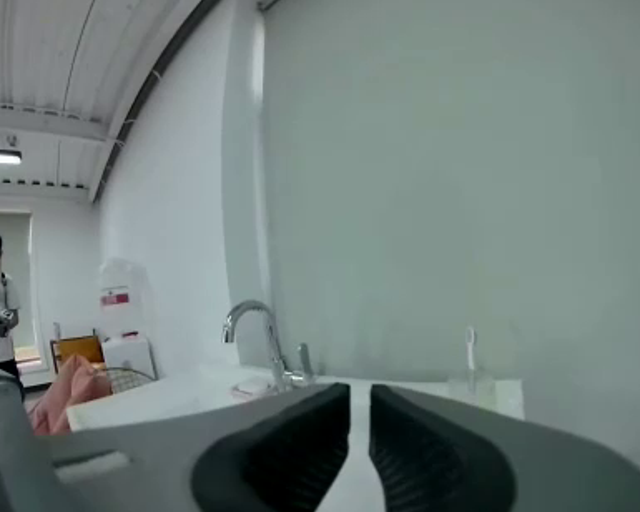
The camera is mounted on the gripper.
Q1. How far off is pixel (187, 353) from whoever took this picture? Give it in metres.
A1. 1.027

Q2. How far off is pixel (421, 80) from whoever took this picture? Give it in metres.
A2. 0.572

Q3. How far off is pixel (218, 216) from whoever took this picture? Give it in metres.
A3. 0.828

